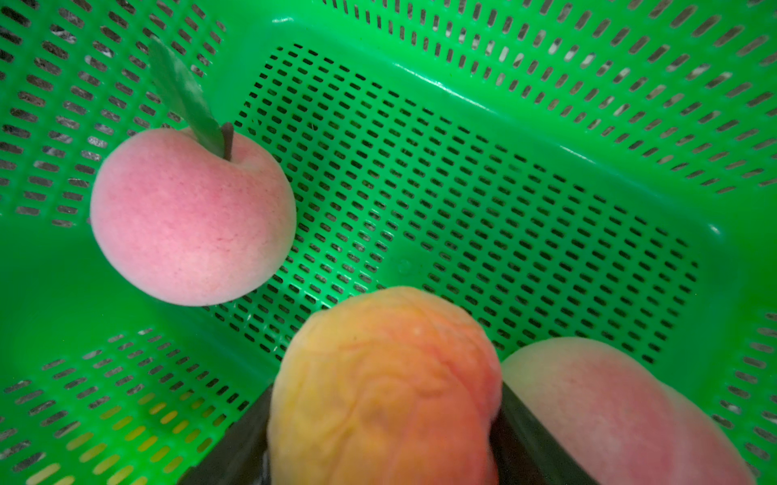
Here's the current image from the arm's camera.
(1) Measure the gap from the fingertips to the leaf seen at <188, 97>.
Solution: The gap is 13.4 centimetres.
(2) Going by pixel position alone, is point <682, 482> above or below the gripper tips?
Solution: In the camera image, point <682, 482> is below the gripper tips.
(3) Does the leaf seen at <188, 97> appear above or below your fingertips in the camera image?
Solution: In the camera image, the leaf seen at <188, 97> is above the fingertips.
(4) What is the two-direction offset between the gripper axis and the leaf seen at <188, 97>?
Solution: It's 8.2 centimetres left and 8.7 centimetres up in the gripper's frame.
